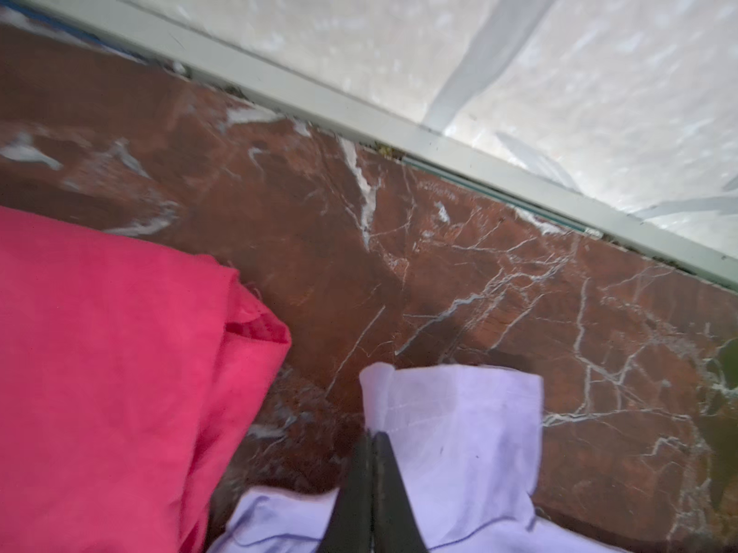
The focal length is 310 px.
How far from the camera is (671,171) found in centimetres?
21.4

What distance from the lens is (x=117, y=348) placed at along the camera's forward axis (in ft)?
0.43

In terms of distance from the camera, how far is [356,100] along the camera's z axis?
219mm

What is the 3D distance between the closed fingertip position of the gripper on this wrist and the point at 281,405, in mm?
95

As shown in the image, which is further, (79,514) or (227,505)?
(227,505)

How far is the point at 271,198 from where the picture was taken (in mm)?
181

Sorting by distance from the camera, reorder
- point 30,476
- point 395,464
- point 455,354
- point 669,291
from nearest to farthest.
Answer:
point 395,464 → point 30,476 → point 455,354 → point 669,291

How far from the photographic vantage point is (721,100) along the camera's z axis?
0.16 m

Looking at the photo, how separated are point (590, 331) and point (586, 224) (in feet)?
0.28

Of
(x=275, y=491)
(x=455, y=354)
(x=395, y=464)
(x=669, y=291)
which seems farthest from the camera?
(x=669, y=291)

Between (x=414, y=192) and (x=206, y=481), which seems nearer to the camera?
(x=206, y=481)

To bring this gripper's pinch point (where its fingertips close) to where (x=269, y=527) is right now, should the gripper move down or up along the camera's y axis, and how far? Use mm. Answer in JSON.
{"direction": "down", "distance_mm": 71}

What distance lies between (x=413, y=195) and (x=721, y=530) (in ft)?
1.15

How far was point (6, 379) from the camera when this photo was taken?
124mm

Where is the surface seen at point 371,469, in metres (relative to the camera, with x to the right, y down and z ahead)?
(0.001, 0.045, 0.077)

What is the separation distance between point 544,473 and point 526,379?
0.06 metres

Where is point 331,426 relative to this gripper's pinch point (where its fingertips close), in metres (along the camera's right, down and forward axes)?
(-0.022, 0.030, 0.085)

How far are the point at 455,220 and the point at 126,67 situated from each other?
20.7cm

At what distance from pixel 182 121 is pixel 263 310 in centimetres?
10.8

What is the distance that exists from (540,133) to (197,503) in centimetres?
28.1

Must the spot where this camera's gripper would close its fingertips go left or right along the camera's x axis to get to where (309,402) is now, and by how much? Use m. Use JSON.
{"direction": "left", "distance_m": 0.034}

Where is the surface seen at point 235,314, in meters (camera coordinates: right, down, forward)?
(-0.066, 0.018, 0.155)

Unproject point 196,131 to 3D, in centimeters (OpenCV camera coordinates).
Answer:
(-9.6, -7.6, 17.4)

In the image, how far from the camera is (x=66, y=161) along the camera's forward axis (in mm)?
158

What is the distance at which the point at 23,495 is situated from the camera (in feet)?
0.41

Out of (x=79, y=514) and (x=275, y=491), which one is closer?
(x=79, y=514)

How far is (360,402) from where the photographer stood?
0.18 m
